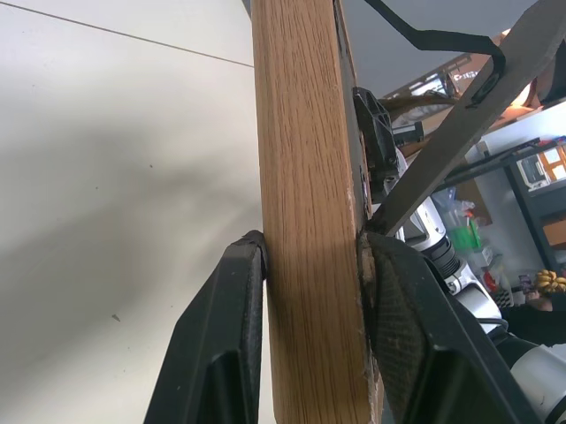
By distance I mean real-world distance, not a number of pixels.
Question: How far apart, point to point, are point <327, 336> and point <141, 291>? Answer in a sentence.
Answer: I'd say 18.7 centimeters.

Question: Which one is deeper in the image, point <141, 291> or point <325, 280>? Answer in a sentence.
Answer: Point <141, 291> is the more distant one.

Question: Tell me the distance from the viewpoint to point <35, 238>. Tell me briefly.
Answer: 19.4 centimeters from the camera.

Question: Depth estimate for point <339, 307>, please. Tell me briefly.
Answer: Looks like 8.5 centimeters.

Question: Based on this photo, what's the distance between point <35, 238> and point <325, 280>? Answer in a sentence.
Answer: It comes to 18.1 centimeters.

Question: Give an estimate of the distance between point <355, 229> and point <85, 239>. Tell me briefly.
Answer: approx 19.1 centimeters

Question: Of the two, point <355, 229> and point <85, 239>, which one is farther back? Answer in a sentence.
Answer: The more distant is point <85, 239>.

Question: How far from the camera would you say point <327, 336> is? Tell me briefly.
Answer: 8.5 centimeters or so.

